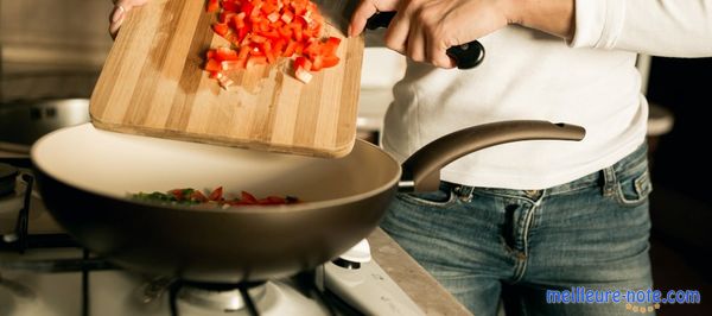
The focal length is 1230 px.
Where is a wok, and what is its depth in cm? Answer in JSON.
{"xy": [245, 231], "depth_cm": 92.0}
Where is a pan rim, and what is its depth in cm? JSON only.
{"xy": [233, 208], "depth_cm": 91.7}
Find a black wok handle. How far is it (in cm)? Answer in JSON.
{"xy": [475, 141], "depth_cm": 108.0}
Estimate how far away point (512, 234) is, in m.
1.320
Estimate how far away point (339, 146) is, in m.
1.110
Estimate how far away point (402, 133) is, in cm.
137.3
